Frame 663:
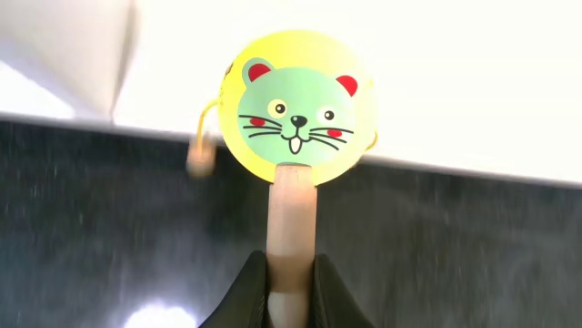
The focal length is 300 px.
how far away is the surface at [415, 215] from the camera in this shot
roughly 24.0cm
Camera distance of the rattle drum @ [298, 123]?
roughly 9.3cm
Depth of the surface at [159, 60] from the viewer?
roughly 21.5cm
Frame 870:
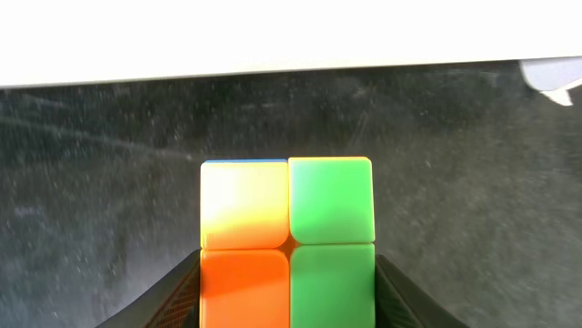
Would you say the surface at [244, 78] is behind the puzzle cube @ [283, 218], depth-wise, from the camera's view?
yes
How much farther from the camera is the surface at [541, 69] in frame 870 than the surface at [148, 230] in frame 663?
6.1cm
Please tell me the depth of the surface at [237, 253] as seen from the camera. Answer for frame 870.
roughly 8.3cm
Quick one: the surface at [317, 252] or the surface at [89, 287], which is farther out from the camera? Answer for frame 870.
the surface at [89, 287]
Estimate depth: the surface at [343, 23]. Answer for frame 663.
roughly 25.7cm
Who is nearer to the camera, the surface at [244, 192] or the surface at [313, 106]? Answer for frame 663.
the surface at [313, 106]
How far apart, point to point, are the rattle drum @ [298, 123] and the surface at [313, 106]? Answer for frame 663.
roughly 0.7cm
